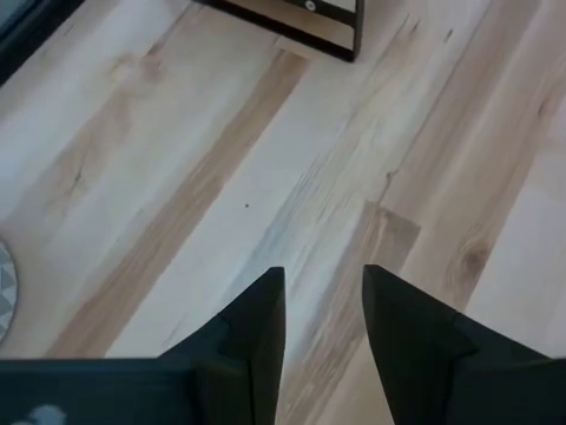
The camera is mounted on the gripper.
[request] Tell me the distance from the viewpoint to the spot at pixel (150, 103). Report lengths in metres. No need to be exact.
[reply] 0.31 m
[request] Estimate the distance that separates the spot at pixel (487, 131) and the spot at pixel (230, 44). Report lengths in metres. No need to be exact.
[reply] 0.21 m
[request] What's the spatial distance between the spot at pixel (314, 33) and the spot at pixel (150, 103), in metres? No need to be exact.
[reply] 0.14 m
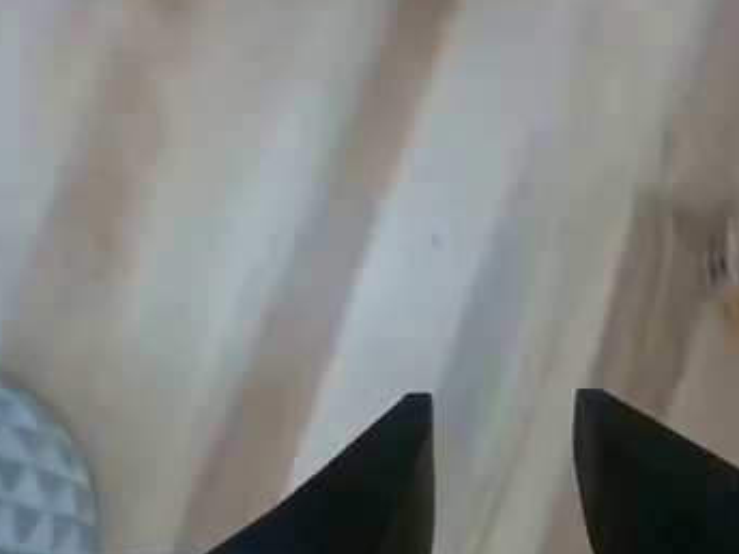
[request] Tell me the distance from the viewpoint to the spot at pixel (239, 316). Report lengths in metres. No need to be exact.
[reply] 0.29 m
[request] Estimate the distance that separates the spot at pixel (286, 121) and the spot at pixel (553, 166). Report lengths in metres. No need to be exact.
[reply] 0.11 m
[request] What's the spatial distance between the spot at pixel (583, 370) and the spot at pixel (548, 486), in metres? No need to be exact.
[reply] 0.05 m
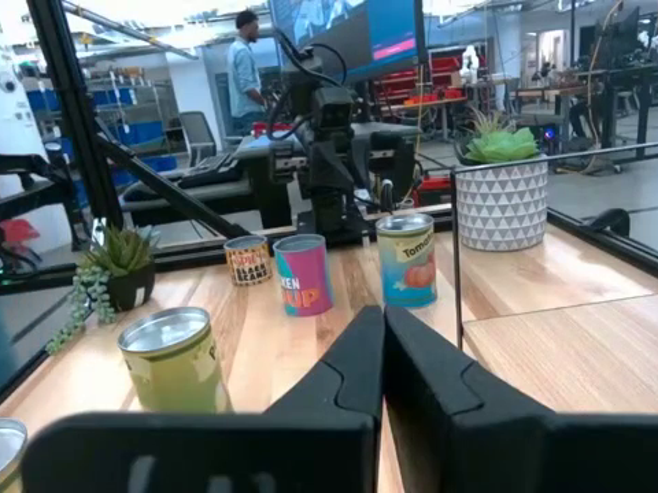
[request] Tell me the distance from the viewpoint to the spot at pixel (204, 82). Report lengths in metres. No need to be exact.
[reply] 4.18 m
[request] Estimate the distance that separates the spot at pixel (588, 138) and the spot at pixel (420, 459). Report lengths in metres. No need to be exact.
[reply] 4.58 m
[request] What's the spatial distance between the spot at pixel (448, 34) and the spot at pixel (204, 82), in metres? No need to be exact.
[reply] 2.29 m
